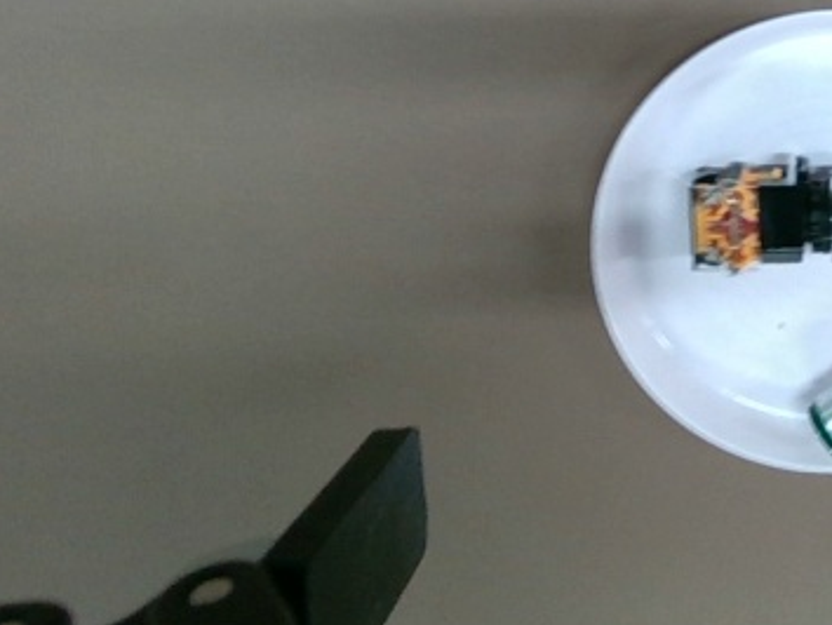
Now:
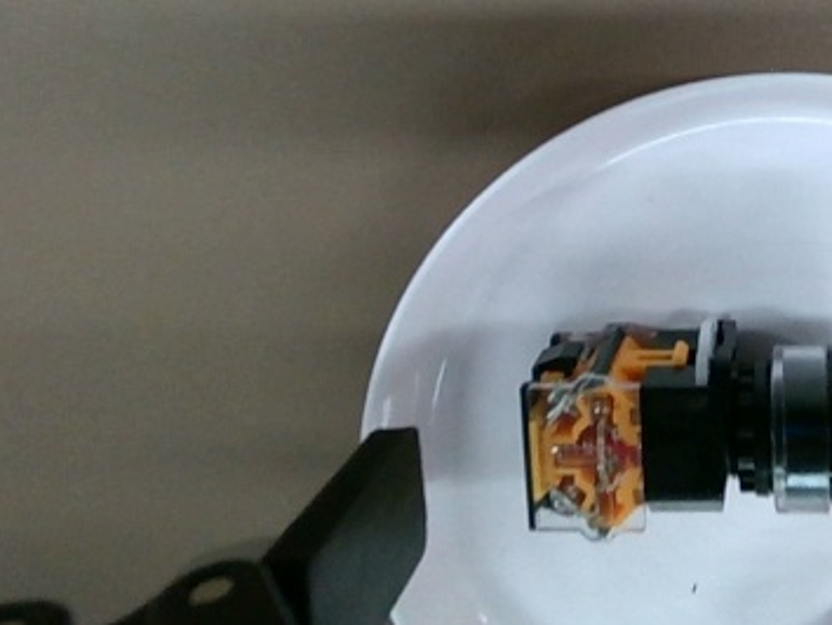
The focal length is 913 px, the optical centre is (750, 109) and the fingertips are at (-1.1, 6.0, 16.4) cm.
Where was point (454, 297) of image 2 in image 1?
[642, 148]
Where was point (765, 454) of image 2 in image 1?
[826, 229]
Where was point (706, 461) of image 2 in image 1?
[794, 232]
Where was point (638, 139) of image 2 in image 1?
[748, 51]
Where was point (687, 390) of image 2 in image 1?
[785, 187]
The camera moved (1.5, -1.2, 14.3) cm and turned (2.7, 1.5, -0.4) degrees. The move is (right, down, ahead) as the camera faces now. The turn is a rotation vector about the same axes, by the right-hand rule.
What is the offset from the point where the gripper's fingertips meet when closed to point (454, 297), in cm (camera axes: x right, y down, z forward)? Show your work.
Match in image 1: (642, 148)
Lens distortion: small
With the camera's turn undone = (642, 148) rotated by (-2.7, -1.5, 0.4) degrees = (617, 191)
Parallax in x = 617 - 454 = 163 px
Pixels from centre = 617 - 750 = -133 px
Depth = (focal length × move right - pixels from centre × move ahead) / parallax = (913 × 1.5 - (-133) × 14.3) / 163 = (1369.5 - (-1901.9)) / 163 = 3271.4 / 163 = 20.1 cm
Right of the camera = (x - centre x) × depth / focal length = (454 - 750) × 20.1 / 913 = -6.5 cm
Down from the camera = (y - centre y) × depth / focal length = (297 - 109) × 20.1 / 913 = 4.1 cm
From the fingertips = (right, down, depth) - fingertips = (-6.5, 4.1, 20.1) - (-1.1, 6.0, 16.4) = (-5.4, -1.9, 3.7) cm
Between the fingers? no
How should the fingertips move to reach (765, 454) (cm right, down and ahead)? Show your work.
Match in image 1: (826, 229)
Lens distortion: small
With the camera's turn undone = (826, 229) rotated by (-2.7, -1.5, 0.4) degrees = (801, 273)
Parallax in y = 273 - 454 = -181 px
Pixels from centre = 273 - 109 = 164 px
Depth = (focal length × move down - pixels from centre × move ahead) / parallax = (913 × (-1.2) - 164 × 14.3) / (-181) = (-1095.6 - 2345.2) / (-181) = -3440.8 / (-181) = 19.0 cm
Right of the camera = (x - centre x) × depth / focal length = (765 - 750) × 19.0 / 913 = 0.3 cm
Down from the camera = (y - centre y) × depth / focal length = (454 - 109) × 19.0 / 913 = 7.2 cm
From the fingertips = (right, down, depth) - fingertips = (0.3, 7.2, 19.0) - (-1.1, 6.0, 16.4) = (1.4, 1.2, 2.6) cm
Between the fingers? no
